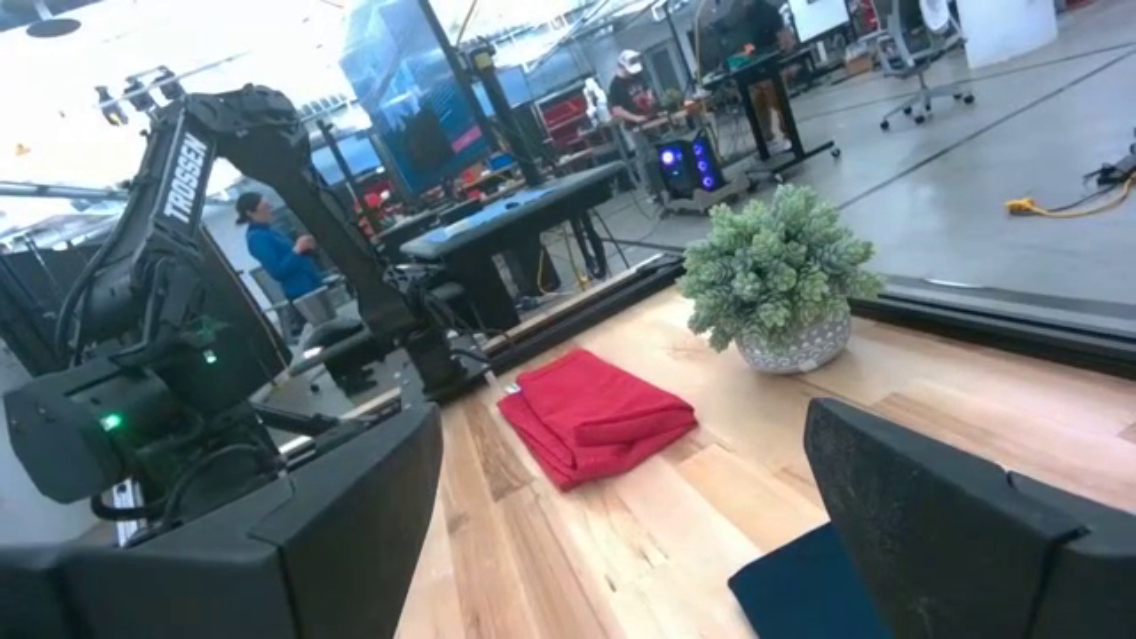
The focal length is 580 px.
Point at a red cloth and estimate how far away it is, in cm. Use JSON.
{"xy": [590, 446], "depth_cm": 46.4}
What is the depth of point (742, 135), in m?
4.493
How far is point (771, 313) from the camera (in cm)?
40.6
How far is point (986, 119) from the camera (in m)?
3.788
